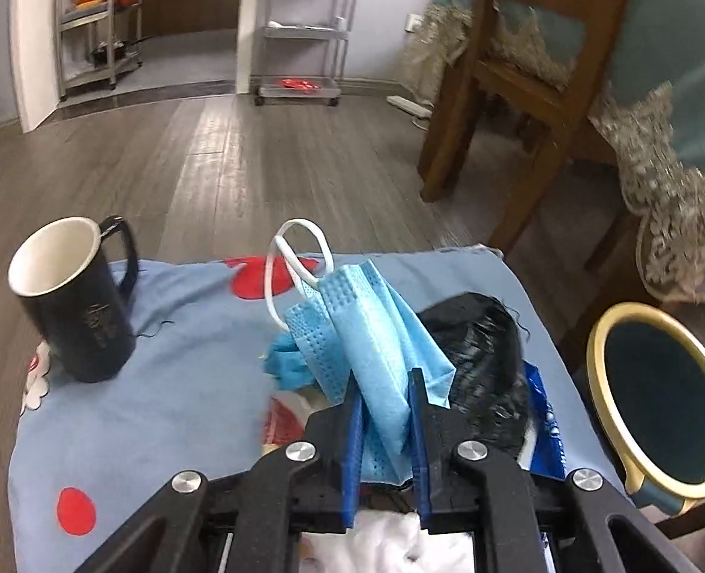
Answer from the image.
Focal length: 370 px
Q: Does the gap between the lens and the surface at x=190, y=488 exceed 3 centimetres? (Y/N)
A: Y
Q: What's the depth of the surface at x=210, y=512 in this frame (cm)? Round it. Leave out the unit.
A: 6
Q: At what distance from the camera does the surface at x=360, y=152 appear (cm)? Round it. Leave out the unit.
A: 111
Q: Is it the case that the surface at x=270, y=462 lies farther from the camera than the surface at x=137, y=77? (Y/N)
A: N
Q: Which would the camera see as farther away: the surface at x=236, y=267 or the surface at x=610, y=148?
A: surface at x=610, y=148
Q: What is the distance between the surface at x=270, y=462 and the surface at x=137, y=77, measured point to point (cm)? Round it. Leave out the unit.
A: 236
